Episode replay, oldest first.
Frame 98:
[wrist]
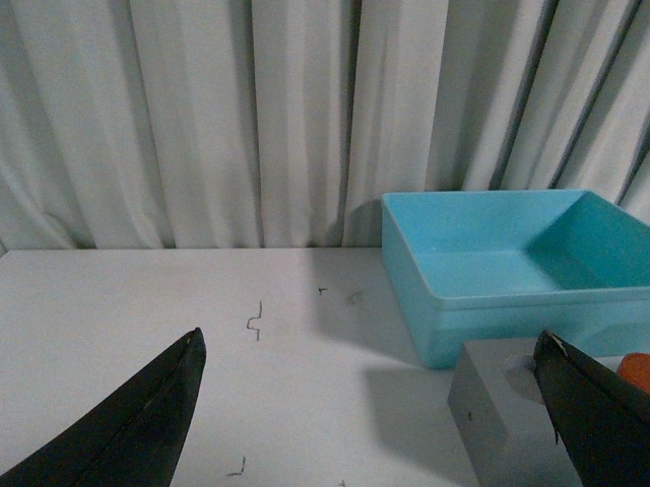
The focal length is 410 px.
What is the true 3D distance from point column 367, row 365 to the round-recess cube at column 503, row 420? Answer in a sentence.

A string stretched from point column 367, row 365 to the round-recess cube at column 503, row 420 would measure 16.9 centimeters.

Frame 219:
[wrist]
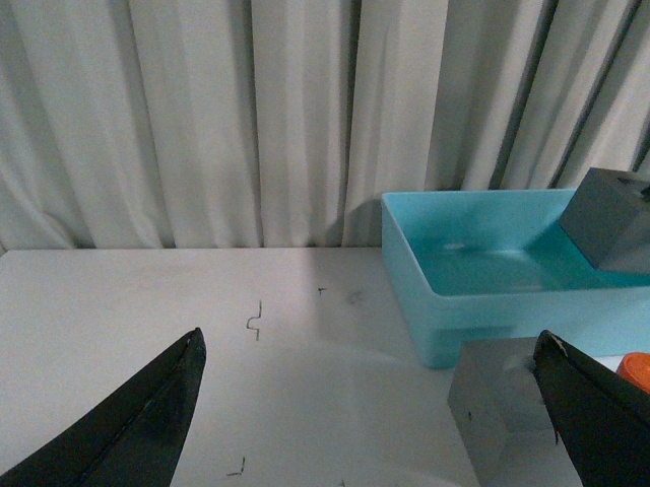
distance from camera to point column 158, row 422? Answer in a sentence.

Relative to the camera, point column 158, row 422 sits at a depth of 7.8 centimeters.

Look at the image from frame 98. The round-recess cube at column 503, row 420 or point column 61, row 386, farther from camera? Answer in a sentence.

For the round-recess cube at column 503, row 420 versus point column 61, row 386, the deeper object is point column 61, row 386.

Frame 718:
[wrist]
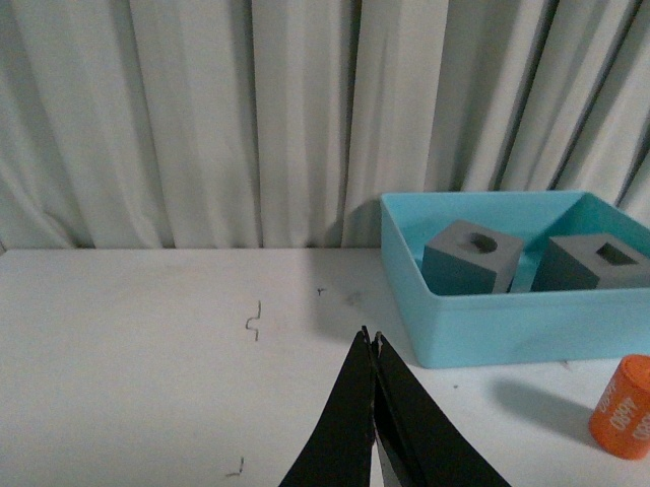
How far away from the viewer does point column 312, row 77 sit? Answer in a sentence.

The camera is separated from point column 312, row 77 by 48.3 centimeters.

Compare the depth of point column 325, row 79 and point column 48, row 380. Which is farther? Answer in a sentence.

Comparing point column 48, row 380 and point column 325, row 79, the more distant object is point column 325, row 79.

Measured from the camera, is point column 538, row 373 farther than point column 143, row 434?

yes

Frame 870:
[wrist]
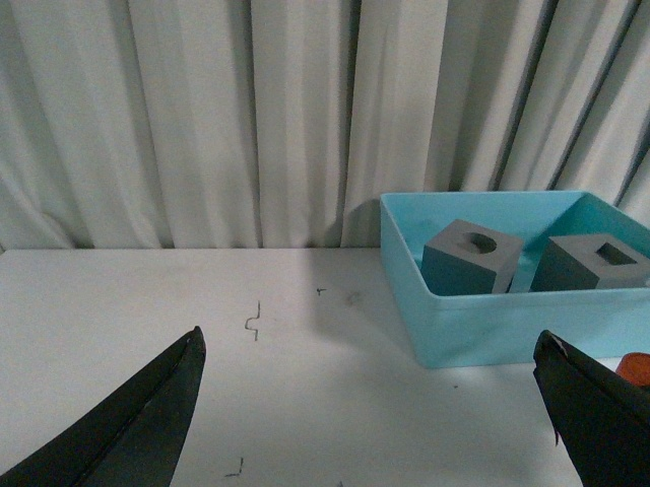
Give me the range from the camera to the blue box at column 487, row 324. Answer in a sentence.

The camera is separated from the blue box at column 487, row 324 by 39.0 centimeters.

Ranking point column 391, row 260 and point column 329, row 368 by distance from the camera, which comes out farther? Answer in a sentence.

Depth comparison of point column 391, row 260 and point column 329, row 368: the farther is point column 391, row 260.

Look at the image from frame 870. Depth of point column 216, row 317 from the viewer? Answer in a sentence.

The z-distance from the camera to point column 216, row 317 is 49.7 centimeters.

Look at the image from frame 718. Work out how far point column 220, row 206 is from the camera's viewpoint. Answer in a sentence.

The photo places point column 220, row 206 at a depth of 58.2 centimeters.

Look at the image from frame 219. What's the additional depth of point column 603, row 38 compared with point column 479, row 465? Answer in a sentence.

The front-to-back separation from point column 479, row 465 back to point column 603, row 38 is 13.6 centimeters.

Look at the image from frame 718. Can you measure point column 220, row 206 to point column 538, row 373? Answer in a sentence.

The distance from point column 220, row 206 to point column 538, row 373 is 45.0 centimeters.

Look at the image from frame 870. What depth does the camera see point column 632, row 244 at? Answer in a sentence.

The z-distance from the camera to point column 632, row 244 is 50.3 centimeters.

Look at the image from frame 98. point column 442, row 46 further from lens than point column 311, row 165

no

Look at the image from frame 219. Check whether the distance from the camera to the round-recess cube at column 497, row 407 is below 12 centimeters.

no

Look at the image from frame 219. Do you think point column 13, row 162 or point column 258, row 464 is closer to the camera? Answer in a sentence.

In the depth comparison of point column 13, row 162 and point column 258, row 464, the closer one is point column 258, row 464.

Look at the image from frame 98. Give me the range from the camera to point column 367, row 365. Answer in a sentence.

The estimated depth of point column 367, row 365 from the camera is 43.2 centimeters.

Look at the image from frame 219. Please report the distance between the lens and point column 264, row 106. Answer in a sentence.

The depth at point column 264, row 106 is 49.3 centimeters.

